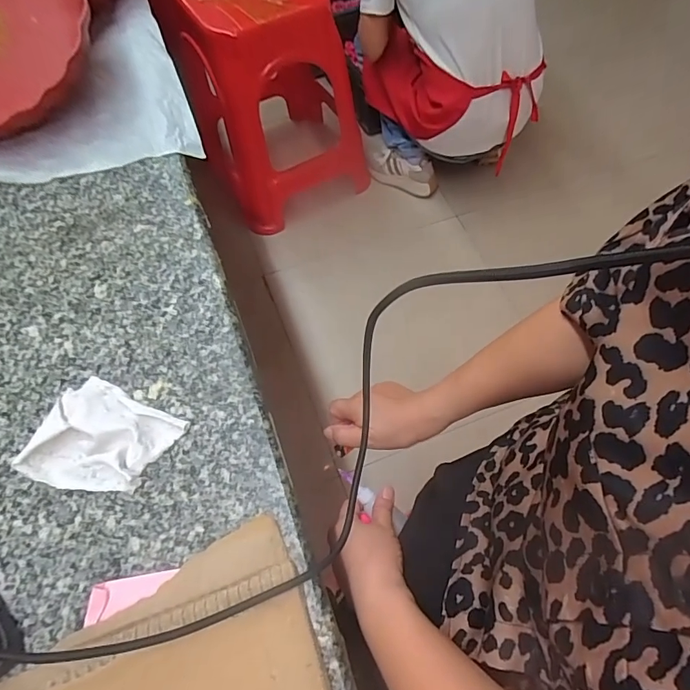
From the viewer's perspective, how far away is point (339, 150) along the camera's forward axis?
1329 mm

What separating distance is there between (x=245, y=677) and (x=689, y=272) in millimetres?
295

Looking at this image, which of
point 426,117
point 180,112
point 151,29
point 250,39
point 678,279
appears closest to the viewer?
point 678,279

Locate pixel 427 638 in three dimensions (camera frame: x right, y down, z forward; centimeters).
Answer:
(5.9, 20.6, 28.4)

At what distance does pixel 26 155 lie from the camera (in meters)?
0.445

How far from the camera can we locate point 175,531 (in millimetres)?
277

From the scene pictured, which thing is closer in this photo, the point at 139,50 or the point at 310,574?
the point at 310,574

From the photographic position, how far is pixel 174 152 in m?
0.442

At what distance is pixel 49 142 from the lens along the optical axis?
45.4 cm

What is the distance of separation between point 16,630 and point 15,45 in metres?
0.505

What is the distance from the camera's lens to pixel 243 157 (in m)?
1.284

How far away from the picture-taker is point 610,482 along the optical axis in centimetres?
18.0

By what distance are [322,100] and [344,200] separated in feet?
1.419

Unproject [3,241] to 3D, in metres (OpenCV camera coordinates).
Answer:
(-0.274, -0.081, 0.400)

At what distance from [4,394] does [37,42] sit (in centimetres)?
35.1

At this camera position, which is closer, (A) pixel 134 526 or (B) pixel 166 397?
(A) pixel 134 526

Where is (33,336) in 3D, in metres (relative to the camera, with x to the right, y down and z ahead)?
(-0.226, -0.003, 0.353)

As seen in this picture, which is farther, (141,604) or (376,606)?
(376,606)

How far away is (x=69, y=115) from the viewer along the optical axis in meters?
0.469

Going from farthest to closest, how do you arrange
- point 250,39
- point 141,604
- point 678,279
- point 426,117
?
point 426,117, point 250,39, point 141,604, point 678,279

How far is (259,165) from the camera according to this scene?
1265 millimetres

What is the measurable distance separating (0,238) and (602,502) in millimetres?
479

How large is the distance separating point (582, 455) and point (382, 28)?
1280mm
